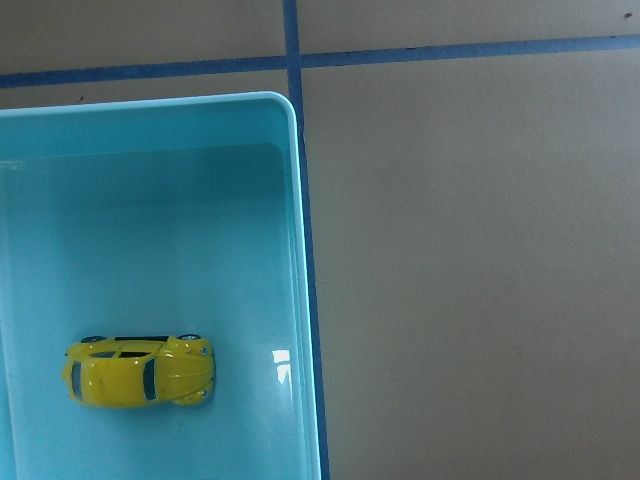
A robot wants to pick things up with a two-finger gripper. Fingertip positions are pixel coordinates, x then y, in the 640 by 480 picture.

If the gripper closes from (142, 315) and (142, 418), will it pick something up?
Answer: Yes

